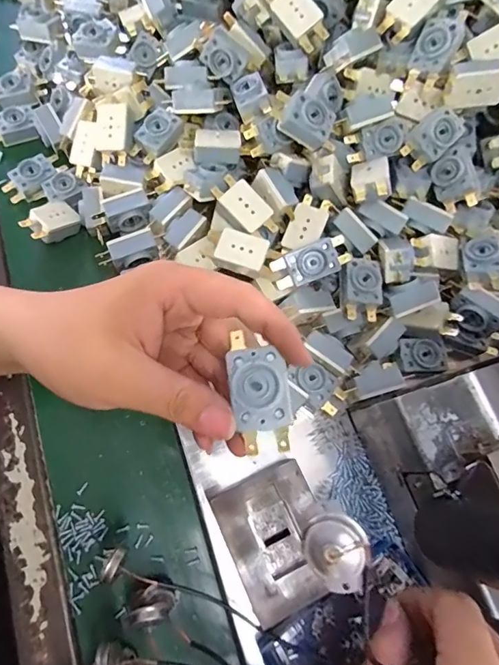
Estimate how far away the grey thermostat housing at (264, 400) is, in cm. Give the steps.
Opposite edges: (238, 329), (256, 455)
Actual size ≈ 5.7 cm
Size in the image = √((256 − 238)² + (455 − 329)²) = 127 px
Focal length ≈ 430 px
Depth = focal length × actual size ÷ size in the image = 430 × 5.7 ÷ 127 = 19.3 cm
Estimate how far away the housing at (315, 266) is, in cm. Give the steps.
Opposite edges: (274, 285), (350, 253)
Actual size ≈ 6.1 cm
Size in the image = √((350 − 274)² + (285 − 253)²) = 82 px
Depth = focal length × actual size ÷ size in the image = 430 × 6.1 ÷ 82 = 32.0 cm
